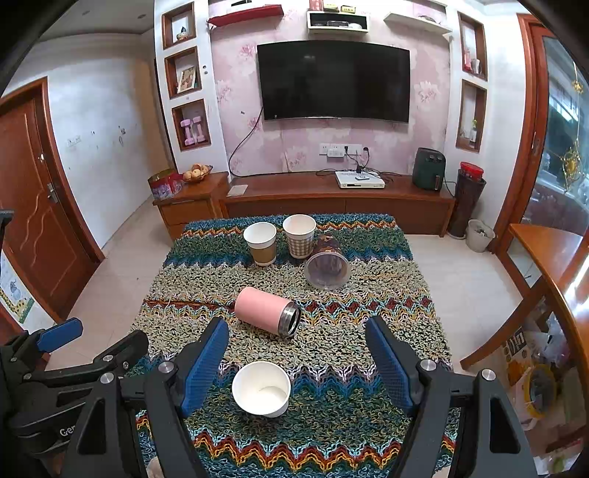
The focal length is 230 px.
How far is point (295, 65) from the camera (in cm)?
112.9
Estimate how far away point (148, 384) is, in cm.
6.2
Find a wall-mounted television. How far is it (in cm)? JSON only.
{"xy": [313, 78], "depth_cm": 119.7}
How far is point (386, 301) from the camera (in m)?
0.419
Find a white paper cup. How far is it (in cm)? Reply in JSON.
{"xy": [260, 234], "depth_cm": 48.2}
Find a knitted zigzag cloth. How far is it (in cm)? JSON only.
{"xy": [340, 425], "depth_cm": 26.2}
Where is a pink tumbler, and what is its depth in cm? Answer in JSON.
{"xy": [271, 312], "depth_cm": 35.8}
